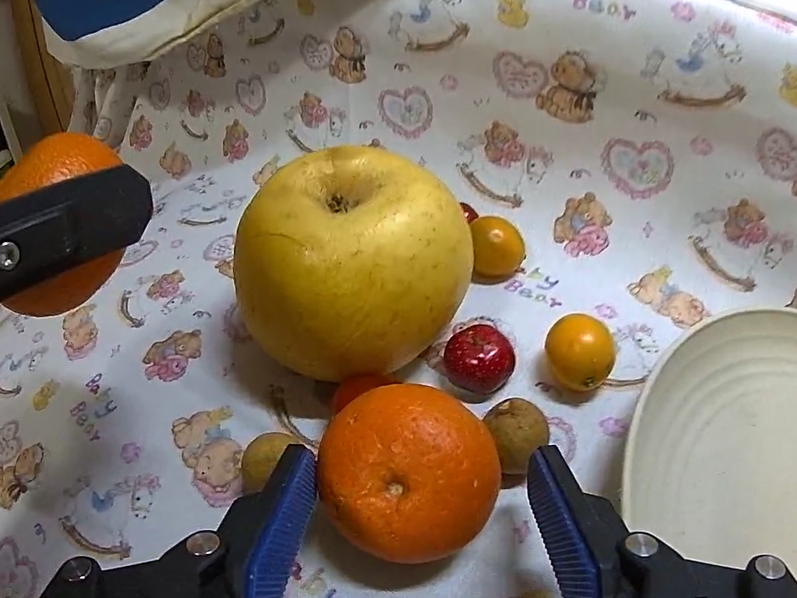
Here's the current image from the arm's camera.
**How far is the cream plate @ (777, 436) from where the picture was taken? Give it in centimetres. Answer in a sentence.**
From where the picture was taken, the cream plate @ (777, 436) is about 14 centimetres away.

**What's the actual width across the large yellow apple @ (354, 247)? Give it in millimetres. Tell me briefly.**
For the large yellow apple @ (354, 247), the width is 82 millimetres.

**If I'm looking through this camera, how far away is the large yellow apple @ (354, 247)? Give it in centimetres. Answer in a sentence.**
The large yellow apple @ (354, 247) is at a depth of 13 centimetres.

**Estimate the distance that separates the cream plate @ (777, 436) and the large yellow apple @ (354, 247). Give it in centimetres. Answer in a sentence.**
Taking depth into account, the cream plate @ (777, 436) and the large yellow apple @ (354, 247) are 17 centimetres apart.

